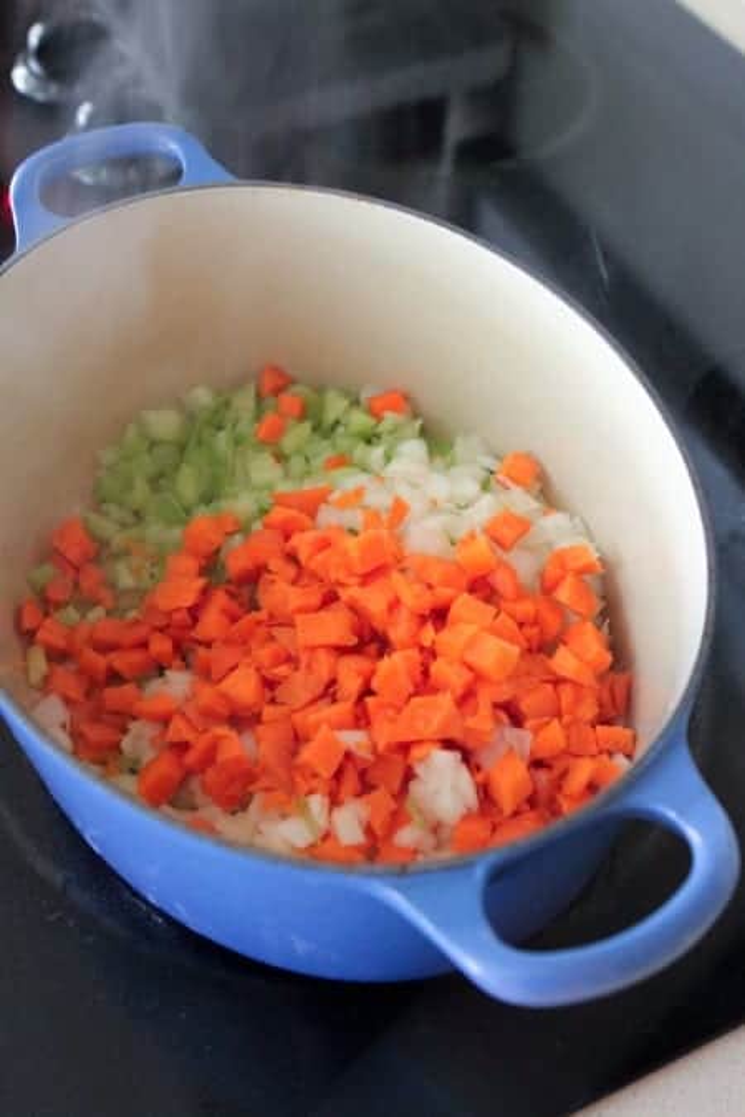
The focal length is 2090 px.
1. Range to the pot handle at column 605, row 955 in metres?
0.503 m
